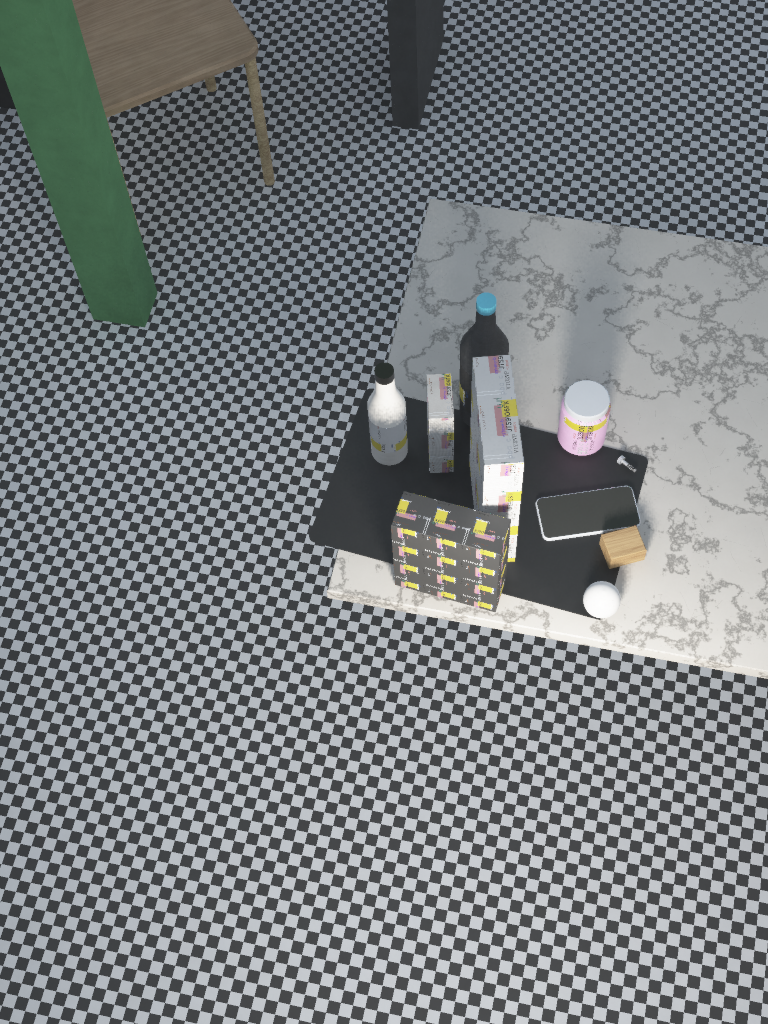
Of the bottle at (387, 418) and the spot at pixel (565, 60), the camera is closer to the bottle at (387, 418).
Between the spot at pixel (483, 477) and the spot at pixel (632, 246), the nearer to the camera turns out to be the spot at pixel (483, 477).
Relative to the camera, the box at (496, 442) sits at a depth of 1.98 m.
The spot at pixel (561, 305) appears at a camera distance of 2.47 m.
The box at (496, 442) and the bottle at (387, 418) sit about 0.27 m from each other.
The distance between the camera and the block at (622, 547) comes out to 2.20 m.
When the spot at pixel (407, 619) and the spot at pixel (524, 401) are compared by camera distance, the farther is the spot at pixel (407, 619).
